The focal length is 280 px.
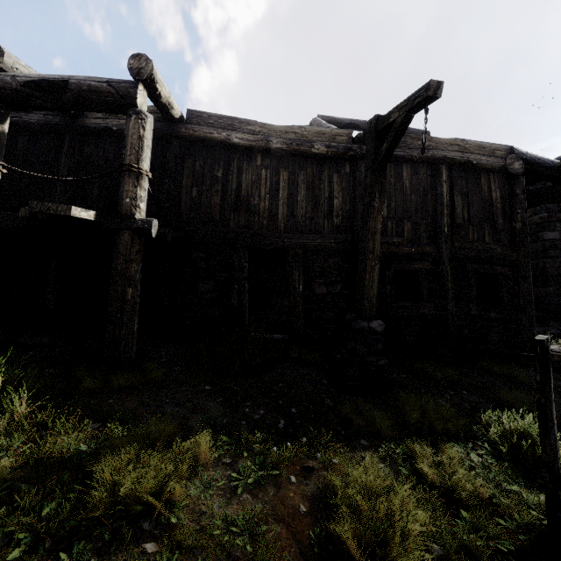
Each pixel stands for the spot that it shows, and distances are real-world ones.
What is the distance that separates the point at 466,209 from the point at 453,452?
6825 millimetres

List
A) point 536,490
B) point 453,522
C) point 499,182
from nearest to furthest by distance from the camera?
point 453,522, point 536,490, point 499,182

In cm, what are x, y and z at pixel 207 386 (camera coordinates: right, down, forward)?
(-117, 168, 447)

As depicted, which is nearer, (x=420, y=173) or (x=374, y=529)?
(x=374, y=529)

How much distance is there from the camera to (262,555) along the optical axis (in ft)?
6.89

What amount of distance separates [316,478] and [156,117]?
793 cm

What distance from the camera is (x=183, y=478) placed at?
261cm

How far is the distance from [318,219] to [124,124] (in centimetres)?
520

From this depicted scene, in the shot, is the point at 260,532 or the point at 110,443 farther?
the point at 110,443

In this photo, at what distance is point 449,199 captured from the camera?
25.2 ft

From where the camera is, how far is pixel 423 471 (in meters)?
3.11

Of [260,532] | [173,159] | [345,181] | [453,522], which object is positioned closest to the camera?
[260,532]

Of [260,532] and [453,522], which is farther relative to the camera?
[453,522]

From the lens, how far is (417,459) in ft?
10.3

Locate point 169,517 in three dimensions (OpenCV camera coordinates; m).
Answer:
(-0.88, 1.88, 2.22)

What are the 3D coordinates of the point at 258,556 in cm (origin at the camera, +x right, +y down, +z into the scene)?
(-16, 196, 199)

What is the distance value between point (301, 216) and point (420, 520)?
615cm

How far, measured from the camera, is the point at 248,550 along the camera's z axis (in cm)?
206

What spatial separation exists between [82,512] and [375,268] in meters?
4.80

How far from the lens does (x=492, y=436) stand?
392 cm

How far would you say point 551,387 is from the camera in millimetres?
2748

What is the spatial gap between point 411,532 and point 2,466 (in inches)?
137

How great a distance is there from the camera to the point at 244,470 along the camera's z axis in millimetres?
2834
